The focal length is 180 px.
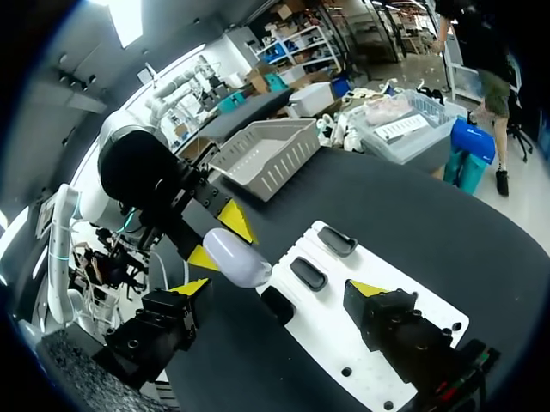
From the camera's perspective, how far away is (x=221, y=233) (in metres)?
0.12

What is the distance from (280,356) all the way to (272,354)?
13 mm

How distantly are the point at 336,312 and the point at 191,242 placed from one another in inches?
7.54

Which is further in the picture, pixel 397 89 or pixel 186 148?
pixel 186 148

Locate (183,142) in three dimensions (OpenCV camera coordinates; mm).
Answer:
(-1661, -1284, 2660)

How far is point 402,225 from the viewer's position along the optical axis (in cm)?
22.9

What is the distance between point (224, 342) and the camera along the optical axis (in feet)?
0.82

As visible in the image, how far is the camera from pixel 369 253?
22.7 centimetres

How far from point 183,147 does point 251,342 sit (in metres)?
3.02

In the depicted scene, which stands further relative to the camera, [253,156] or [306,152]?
[253,156]

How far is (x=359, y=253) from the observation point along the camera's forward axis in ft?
0.77

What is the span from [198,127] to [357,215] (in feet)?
10.42

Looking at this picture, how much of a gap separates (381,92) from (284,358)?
1379 millimetres

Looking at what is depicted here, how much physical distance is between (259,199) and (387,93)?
3.738 feet

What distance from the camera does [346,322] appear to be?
188 mm

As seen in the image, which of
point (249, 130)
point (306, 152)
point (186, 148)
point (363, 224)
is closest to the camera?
point (363, 224)

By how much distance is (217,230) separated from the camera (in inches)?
4.90

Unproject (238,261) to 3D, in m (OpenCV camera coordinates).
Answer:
(-0.026, 0.029, 0.110)

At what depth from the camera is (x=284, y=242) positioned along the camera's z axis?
325 mm

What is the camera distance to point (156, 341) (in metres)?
0.04

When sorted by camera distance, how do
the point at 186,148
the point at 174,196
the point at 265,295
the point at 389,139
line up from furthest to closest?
the point at 186,148 > the point at 389,139 > the point at 265,295 > the point at 174,196

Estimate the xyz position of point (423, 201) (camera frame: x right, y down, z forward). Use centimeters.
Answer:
(23.7, -2.3, 22.8)

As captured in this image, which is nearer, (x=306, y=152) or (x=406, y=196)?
(x=406, y=196)
